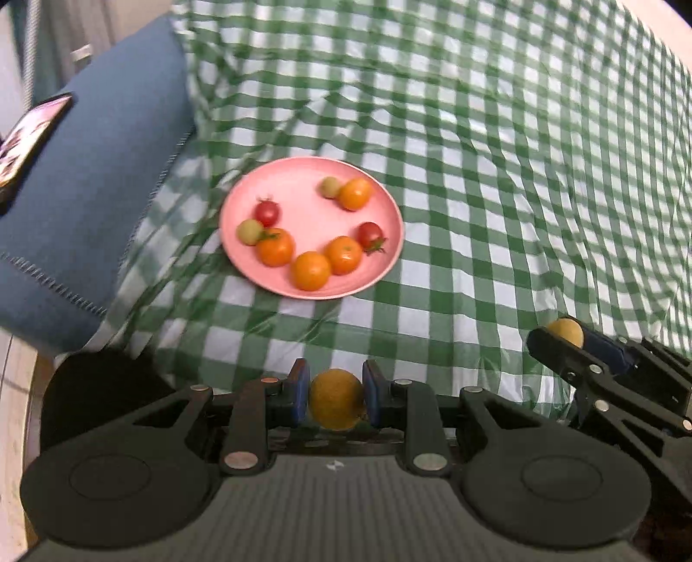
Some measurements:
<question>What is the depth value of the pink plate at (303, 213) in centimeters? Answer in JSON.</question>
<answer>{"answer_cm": 36.4}</answer>
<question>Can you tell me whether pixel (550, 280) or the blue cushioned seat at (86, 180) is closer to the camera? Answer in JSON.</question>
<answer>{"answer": "blue cushioned seat at (86, 180)"}</answer>
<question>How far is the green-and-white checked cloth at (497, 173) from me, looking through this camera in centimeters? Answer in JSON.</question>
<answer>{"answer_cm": 45.3}</answer>
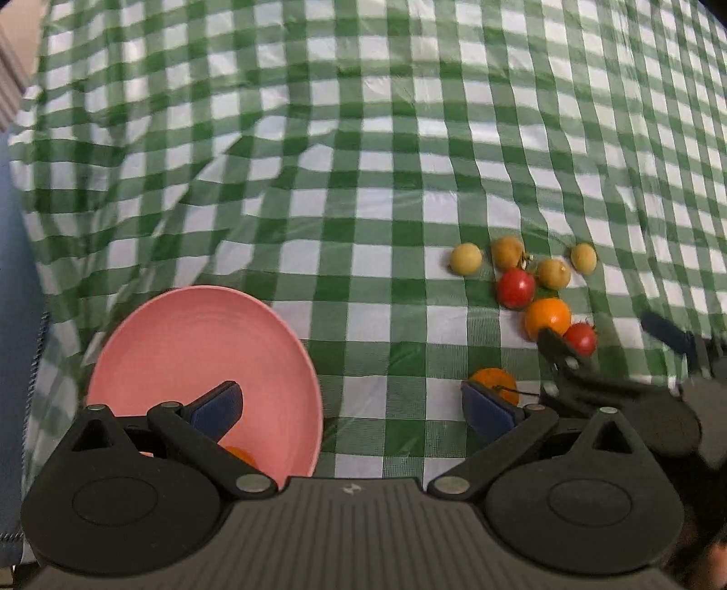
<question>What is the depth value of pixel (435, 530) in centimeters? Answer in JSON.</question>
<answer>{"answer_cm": 4.6}</answer>
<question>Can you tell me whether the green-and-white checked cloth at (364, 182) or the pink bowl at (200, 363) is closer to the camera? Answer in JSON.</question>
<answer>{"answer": "pink bowl"}</answer>
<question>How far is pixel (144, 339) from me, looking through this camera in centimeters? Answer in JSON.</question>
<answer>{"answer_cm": 24.0}</answer>
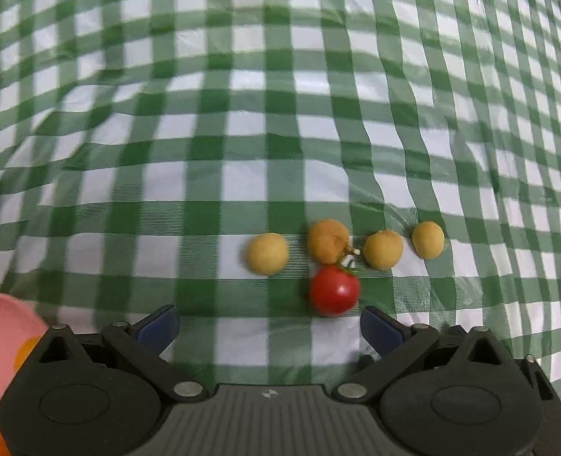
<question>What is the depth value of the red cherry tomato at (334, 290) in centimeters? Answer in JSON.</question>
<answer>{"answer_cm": 15.8}</answer>
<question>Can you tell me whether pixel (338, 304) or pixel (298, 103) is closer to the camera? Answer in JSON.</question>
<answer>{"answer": "pixel (338, 304)"}</answer>
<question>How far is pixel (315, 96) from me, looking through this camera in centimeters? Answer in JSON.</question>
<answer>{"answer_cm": 23.9}</answer>
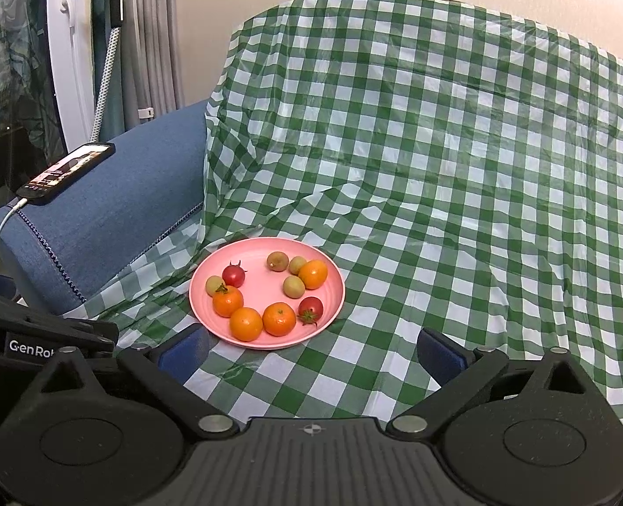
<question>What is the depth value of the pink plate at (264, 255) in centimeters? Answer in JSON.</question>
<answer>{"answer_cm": 48.1}</answer>
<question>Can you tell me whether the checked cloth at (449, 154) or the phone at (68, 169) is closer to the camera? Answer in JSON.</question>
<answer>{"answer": "phone"}</answer>
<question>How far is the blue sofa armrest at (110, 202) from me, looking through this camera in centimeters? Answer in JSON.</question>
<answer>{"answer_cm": 36.8}</answer>
